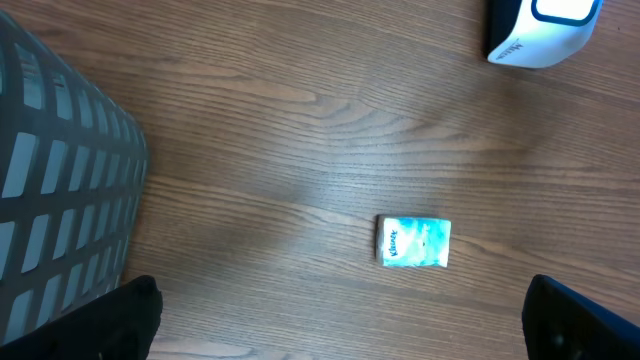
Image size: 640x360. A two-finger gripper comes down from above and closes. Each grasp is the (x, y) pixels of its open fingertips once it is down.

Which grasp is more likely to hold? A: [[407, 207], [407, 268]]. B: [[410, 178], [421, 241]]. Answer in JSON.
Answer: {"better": "A", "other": "finger_hits_object"}

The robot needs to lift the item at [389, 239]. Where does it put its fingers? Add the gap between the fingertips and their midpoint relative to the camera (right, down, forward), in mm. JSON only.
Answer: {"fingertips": [[406, 270], [409, 206]], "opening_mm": 72, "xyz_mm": [98, 65, 365]}

